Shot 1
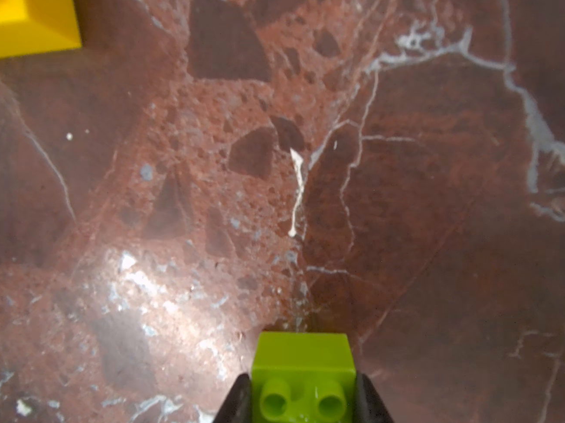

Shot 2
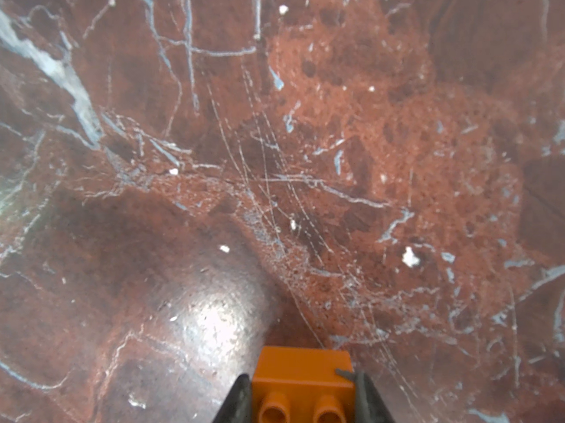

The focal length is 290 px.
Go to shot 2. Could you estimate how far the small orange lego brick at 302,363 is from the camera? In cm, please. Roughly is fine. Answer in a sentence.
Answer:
The estimated depth of the small orange lego brick at 302,363 from the camera is 9 cm.
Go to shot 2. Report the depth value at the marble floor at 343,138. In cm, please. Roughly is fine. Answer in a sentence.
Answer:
The marble floor at 343,138 appears at a camera distance of 10 cm.
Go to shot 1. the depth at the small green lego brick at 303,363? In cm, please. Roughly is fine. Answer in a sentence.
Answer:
The camera sees the small green lego brick at 303,363 at a depth of 9 cm.
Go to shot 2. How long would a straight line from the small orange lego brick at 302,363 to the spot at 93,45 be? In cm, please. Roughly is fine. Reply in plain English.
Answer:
Straight-line distance, the small orange lego brick at 302,363 to the spot at 93,45: 12 cm.
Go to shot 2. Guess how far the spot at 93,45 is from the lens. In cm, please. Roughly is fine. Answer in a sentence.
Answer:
The spot at 93,45 appears at a camera distance of 11 cm.
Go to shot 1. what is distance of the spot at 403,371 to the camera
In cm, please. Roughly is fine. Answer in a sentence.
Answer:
The spot at 403,371 sits 10 cm from the camera.
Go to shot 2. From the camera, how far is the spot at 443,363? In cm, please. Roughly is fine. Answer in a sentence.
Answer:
Looking through the camera, the spot at 443,363 is about 10 cm away.
